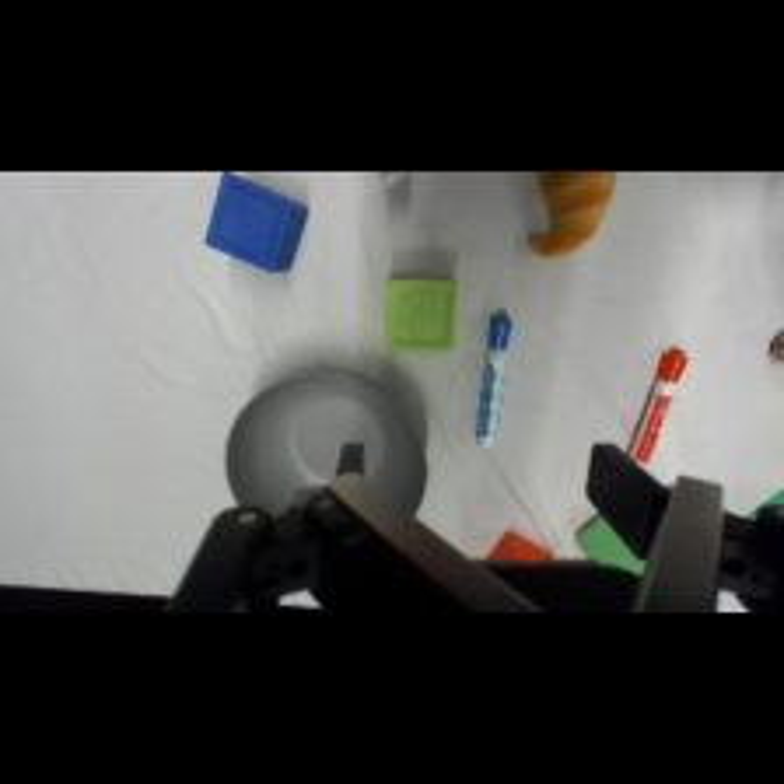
If the striped plush toy were knocked straight sideways toward the farther of the photo's left and right edges, which edge would it head for, left or right? -> left
A vertical partition drawn in the image halfway between the striped plush toy and the blue block at (x=253, y=225) splits the picture in two. Which part holds the striped plush toy: right or left? -> right
Along the camera's left-right direction, which way would the blue pen at (x=491, y=400) have to move to get closer to the blue block at (x=253, y=225): left or right? -> left
If the photo is trimmed a little at a time from the top, which of the blue pen at (x=491, y=400) or the striped plush toy gets cut off first? -> the striped plush toy
If air were blown at the red pen at (x=673, y=362) from the photo's middle outward, which way would the red pen at (x=673, y=362) be pushed, right or left? -> right
In standard pixel coordinates, does the red pen at (x=673, y=362) have a smaller x-coordinate than the blue pen at (x=491, y=400)? -> no
